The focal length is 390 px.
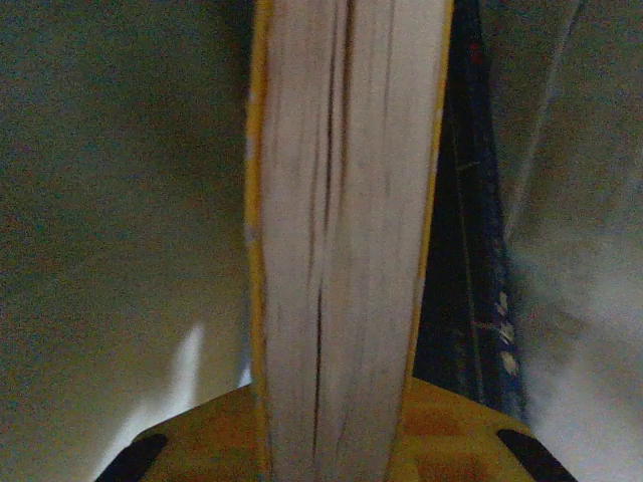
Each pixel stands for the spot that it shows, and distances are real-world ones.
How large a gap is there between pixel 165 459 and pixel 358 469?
2.9 centimetres

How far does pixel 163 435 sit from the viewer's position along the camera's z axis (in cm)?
6.4

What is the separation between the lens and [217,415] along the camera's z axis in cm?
7.0

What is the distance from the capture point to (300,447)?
5.7cm

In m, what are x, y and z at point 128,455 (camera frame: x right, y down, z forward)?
(-0.030, 0.032, 0.058)

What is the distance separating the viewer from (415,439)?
0.062 m

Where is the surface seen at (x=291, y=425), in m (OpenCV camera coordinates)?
(-0.005, 0.027, 0.056)

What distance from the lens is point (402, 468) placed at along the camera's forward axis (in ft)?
0.180

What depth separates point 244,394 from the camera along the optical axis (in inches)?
3.03

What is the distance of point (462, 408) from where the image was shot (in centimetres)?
7.0

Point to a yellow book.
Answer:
(347, 202)

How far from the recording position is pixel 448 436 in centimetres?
6.6
